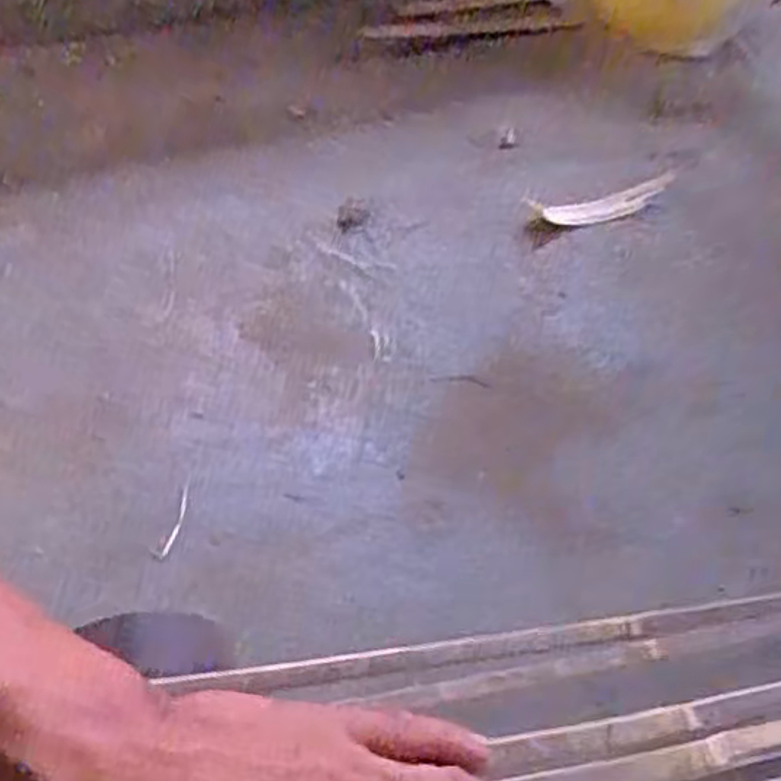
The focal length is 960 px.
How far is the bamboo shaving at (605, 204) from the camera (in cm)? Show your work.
Edge pixels: (532, 214), (674, 178)
Real size ≈ 9.7 cm
Size in the image = √((674 - 532)² + (214 - 178)²) = 146 px
Distance = focal length · real size / size in the image = 960 · 9.7 / 146 = 63.8 cm
